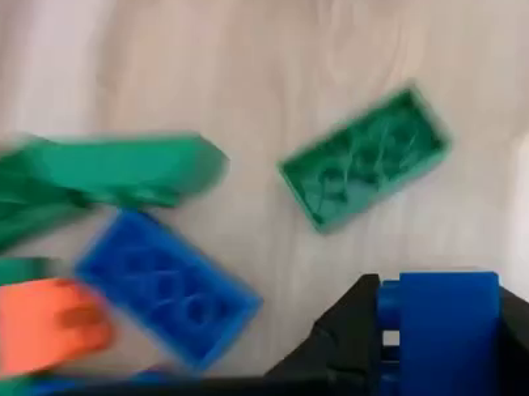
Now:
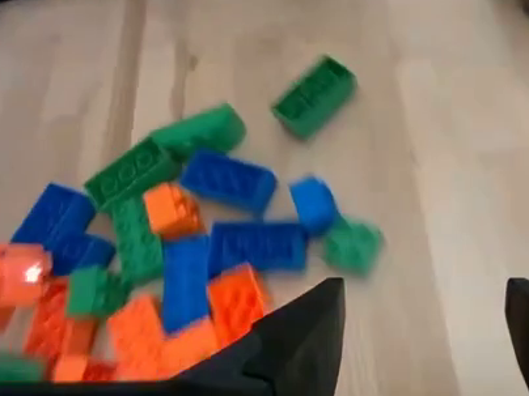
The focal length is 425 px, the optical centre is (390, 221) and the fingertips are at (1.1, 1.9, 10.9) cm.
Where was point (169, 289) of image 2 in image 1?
out of view
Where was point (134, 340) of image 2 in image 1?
out of view
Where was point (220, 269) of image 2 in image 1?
out of view
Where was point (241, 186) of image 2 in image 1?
[191, 311]
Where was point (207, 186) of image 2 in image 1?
[127, 300]
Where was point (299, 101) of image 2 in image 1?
[334, 160]
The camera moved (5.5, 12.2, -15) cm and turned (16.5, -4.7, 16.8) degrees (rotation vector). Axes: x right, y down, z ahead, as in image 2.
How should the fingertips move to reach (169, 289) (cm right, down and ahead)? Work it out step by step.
Match in image 1: out of view, so can't triangulate
Depth by eye ≈ 27.8 cm
Right of the camera ≈ -14.6 cm
Down from the camera ≈ 4.5 cm
From the fingertips = (right, down, depth) - fingertips = (-14.6, 4.5, 27.8) - (1.1, 1.9, 10.9) = (-15.7, 2.6, 16.9) cm
Would the fingertips close on that exact spot? no
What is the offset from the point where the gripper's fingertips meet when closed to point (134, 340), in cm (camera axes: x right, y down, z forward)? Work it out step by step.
Match in image 1: out of view, so can't triangulate
Depth by eye ≈ 26.9 cm
Right of the camera ≈ -16.4 cm
Down from the camera ≈ 7.7 cm
From the fingertips = (right, down, depth) - fingertips = (-16.4, 7.7, 26.9) - (1.1, 1.9, 10.9) = (-17.5, 5.8, 16.0) cm
Would the fingertips close on that exact spot? no
